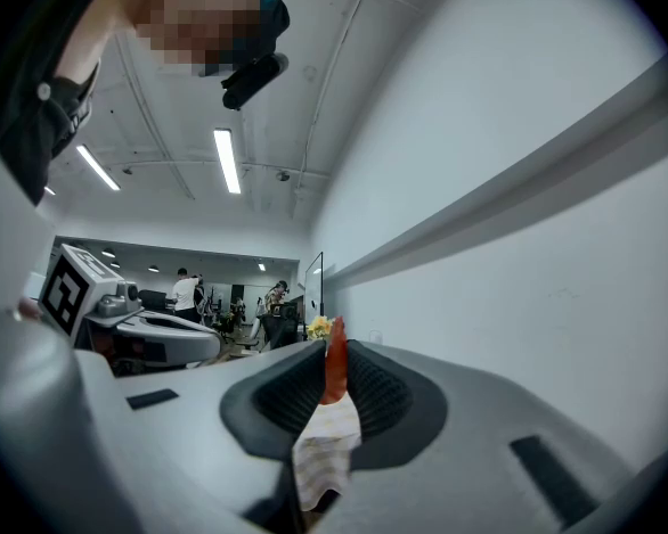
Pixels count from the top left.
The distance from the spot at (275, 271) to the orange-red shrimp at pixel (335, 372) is 544.5cm.
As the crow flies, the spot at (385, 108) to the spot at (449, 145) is 81.7cm.
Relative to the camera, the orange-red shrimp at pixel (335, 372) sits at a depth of 10.2cm.
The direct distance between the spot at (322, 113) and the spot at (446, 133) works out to 158.8cm.
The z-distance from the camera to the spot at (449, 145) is 54.4cm.
